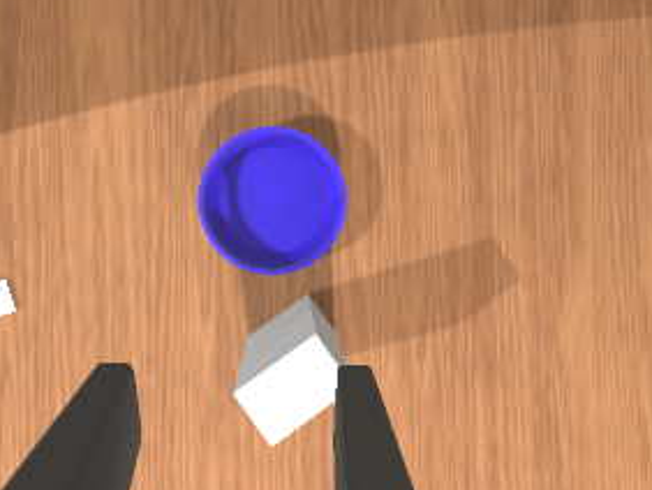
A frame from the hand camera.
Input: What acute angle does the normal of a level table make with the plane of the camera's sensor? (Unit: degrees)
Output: Around 84 deg.
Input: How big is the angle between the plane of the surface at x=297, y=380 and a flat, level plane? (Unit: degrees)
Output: Around 0 deg.
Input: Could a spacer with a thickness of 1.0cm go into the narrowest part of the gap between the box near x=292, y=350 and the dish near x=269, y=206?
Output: Yes.
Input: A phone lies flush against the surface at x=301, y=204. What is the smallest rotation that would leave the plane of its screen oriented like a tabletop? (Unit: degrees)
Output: Around 0 deg.
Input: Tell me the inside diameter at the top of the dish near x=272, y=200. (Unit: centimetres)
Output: Around 8.2cm.
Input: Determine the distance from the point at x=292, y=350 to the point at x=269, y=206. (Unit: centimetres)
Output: Around 12.6cm.
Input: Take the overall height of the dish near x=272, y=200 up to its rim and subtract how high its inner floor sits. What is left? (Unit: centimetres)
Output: Around 2.1cm.
